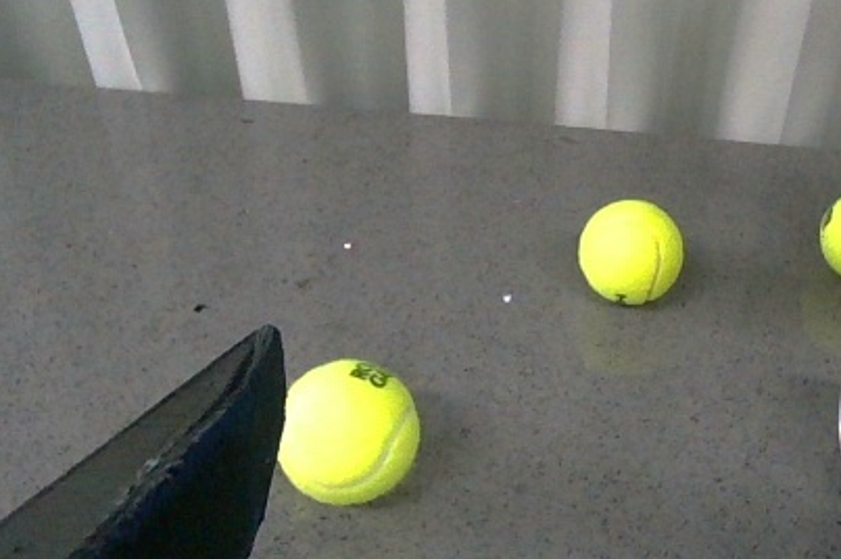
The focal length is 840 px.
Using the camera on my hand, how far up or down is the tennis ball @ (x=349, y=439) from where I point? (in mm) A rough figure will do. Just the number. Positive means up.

-217

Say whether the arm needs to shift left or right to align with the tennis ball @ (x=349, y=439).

left

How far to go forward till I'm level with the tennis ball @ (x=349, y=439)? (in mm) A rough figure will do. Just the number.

193

